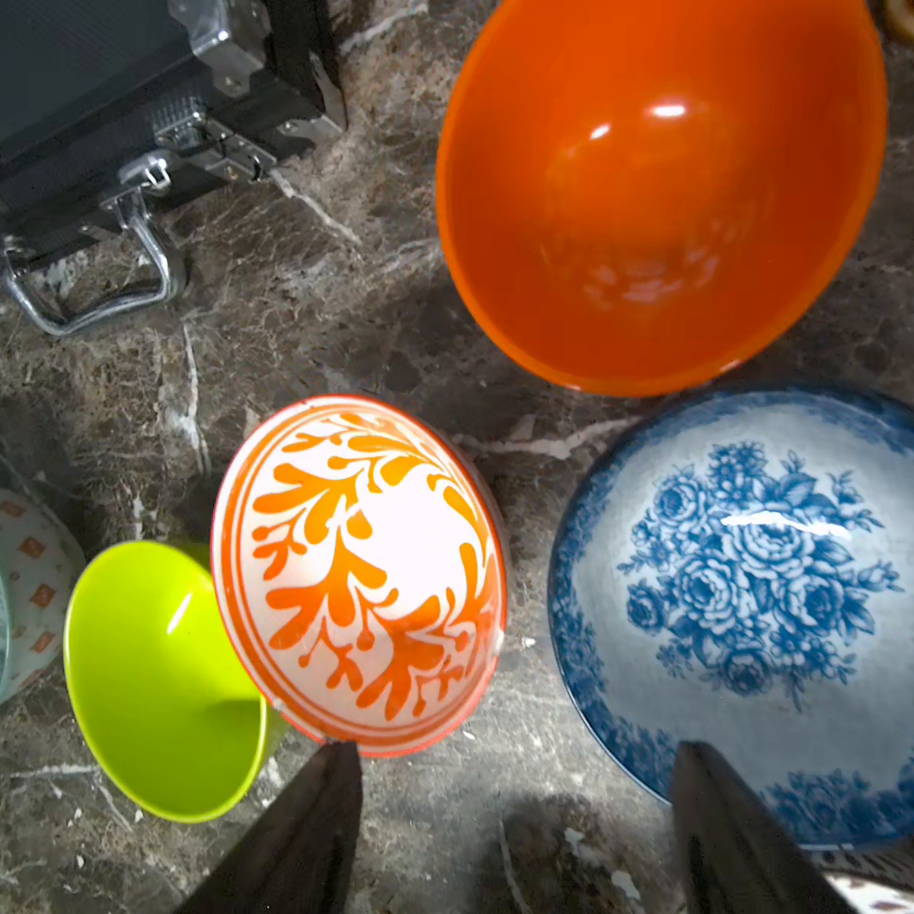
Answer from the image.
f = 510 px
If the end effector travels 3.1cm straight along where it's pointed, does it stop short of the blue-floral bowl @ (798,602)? yep
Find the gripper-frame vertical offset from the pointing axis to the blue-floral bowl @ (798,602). down: 2.6cm
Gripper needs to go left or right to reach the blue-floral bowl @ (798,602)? right
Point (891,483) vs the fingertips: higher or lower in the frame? higher
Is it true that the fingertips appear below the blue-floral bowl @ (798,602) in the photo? yep
